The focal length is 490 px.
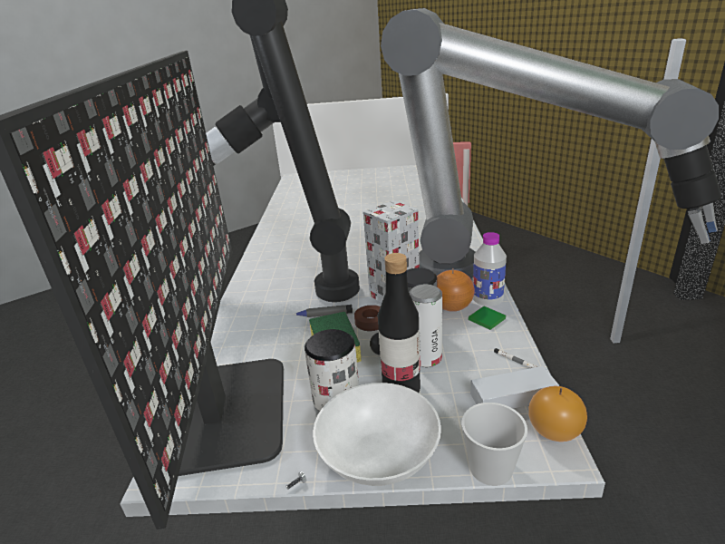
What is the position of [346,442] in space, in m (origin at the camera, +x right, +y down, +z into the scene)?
(-0.022, 0.236, 0.678)

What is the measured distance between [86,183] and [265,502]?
45.1 cm

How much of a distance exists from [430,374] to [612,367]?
1661 millimetres

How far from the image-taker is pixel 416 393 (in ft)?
2.252

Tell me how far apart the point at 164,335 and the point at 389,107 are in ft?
4.696

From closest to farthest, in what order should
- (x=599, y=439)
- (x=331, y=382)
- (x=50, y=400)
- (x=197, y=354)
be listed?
(x=197, y=354) → (x=331, y=382) → (x=599, y=439) → (x=50, y=400)

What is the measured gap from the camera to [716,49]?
2209 millimetres

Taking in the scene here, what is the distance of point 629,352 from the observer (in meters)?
2.203

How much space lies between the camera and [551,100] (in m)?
0.890

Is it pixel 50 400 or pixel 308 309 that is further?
pixel 50 400

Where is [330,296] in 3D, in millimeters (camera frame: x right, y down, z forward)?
(-66, 49, 1007)

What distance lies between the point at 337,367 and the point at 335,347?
29 millimetres

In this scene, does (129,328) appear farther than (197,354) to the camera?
No

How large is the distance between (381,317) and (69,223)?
439 millimetres

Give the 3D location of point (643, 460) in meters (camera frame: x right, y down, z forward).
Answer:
(0.978, 0.653, 1.699)

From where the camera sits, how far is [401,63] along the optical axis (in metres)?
0.866

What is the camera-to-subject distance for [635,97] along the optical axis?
859mm

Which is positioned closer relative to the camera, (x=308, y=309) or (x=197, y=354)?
(x=197, y=354)

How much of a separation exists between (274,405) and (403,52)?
63.4 centimetres

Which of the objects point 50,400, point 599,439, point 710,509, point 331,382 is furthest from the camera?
point 50,400

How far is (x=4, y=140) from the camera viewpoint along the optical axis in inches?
10.82

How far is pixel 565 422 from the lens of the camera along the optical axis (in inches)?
24.59

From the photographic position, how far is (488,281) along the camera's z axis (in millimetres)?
937
